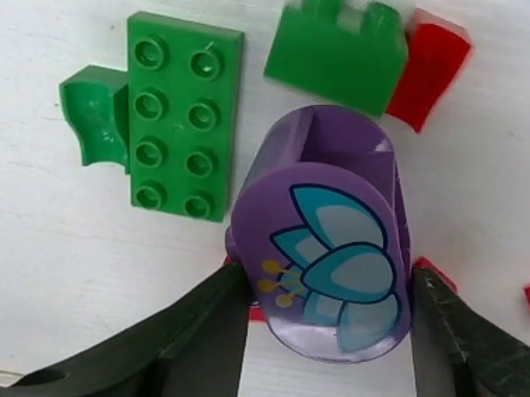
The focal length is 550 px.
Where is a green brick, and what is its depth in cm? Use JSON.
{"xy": [183, 63], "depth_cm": 15.8}
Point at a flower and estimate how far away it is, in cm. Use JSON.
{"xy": [341, 273], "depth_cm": 13.2}
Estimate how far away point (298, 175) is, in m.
0.12
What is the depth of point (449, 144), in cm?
17.7
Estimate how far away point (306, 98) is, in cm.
17.1
